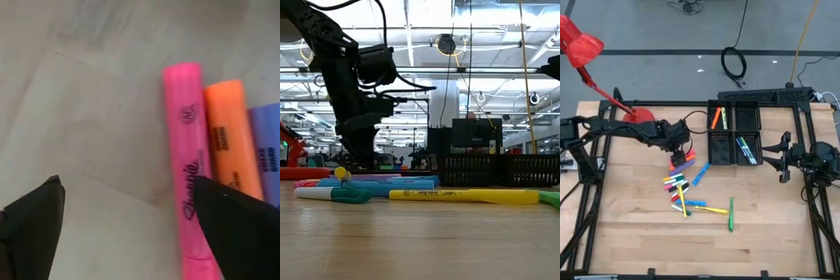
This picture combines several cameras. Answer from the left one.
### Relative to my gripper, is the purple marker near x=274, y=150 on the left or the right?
I'm going with right.

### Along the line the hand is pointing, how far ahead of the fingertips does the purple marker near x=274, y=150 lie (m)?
Something like 0.010 m.

